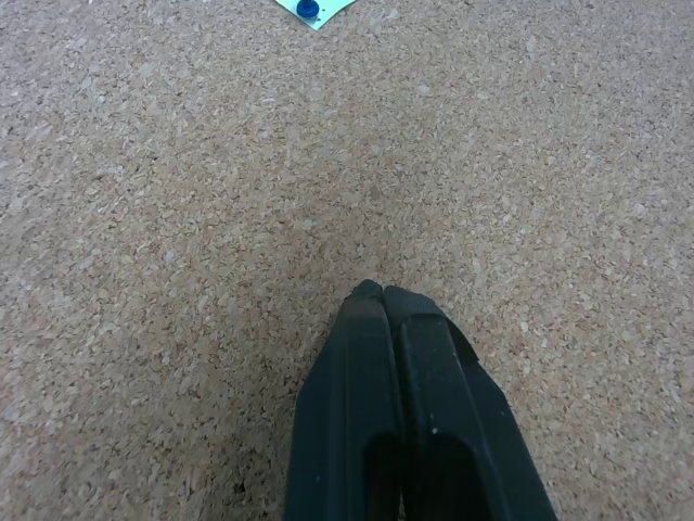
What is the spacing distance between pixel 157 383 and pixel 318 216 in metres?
0.057

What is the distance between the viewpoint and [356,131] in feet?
0.431

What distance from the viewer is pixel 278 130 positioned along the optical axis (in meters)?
0.129

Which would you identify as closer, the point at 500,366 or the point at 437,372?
the point at 437,372

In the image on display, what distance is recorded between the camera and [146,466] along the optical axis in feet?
0.301

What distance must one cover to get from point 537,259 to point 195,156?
10.0 centimetres

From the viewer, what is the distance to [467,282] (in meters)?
0.114

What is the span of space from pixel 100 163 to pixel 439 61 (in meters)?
0.112

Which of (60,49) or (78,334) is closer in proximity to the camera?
(78,334)

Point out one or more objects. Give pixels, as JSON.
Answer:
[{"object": "dark blue pushpin", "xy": [308, 8]}]

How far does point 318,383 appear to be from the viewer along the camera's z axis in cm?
6.9

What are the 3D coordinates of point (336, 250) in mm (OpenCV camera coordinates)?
(-3, -3, 115)

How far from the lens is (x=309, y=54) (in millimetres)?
143

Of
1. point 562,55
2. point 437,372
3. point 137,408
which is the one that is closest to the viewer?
point 437,372

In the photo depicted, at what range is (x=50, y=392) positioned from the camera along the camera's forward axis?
96mm

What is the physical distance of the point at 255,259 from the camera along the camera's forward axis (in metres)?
0.112

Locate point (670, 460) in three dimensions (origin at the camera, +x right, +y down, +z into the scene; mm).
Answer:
(75, 46, 99)

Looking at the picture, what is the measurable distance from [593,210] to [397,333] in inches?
3.36
